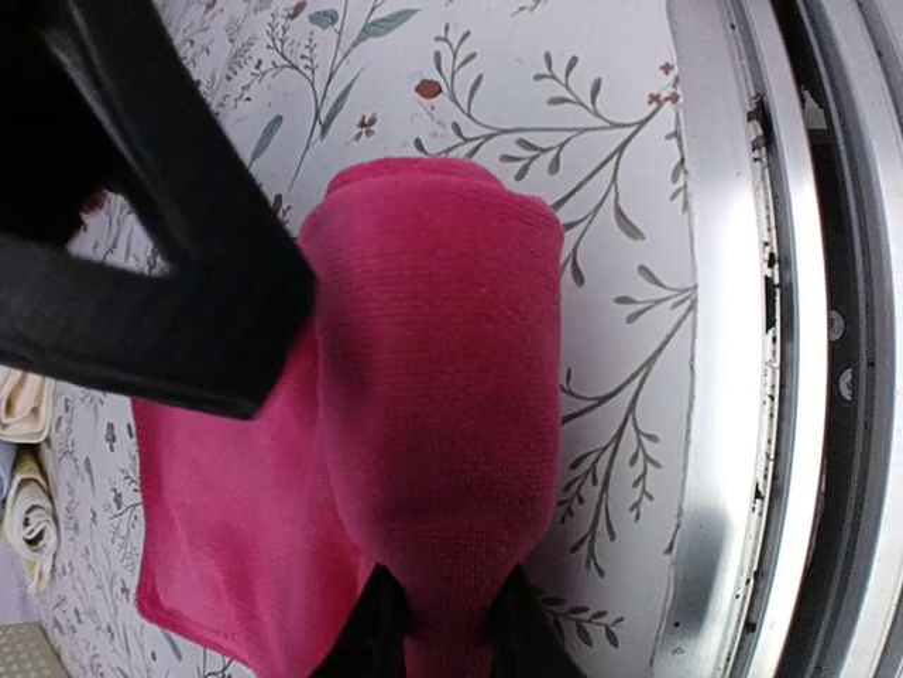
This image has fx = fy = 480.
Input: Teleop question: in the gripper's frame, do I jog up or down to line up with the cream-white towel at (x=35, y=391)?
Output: You'd move down.
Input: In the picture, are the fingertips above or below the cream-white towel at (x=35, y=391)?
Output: The fingertips appear below the cream-white towel at (x=35, y=391) in the picture.
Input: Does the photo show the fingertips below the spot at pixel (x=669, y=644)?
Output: No.
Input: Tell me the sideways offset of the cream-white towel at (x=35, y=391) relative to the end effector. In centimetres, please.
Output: Estimate: 32.1 cm left.
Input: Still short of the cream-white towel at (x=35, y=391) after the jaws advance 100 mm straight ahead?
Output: Yes.
